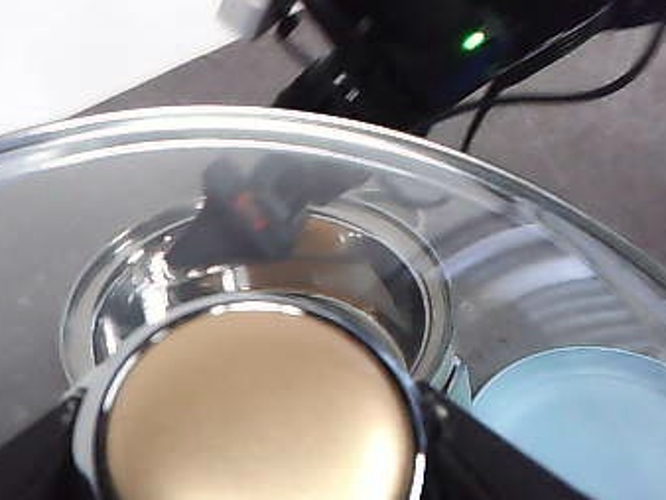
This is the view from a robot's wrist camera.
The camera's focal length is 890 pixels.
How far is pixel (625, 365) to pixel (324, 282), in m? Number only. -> 0.060
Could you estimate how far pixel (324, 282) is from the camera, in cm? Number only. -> 18.7
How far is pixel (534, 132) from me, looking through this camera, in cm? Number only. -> 86.5
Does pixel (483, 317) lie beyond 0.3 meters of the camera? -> no
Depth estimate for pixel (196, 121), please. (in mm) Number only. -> 192
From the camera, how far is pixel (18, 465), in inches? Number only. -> 3.9
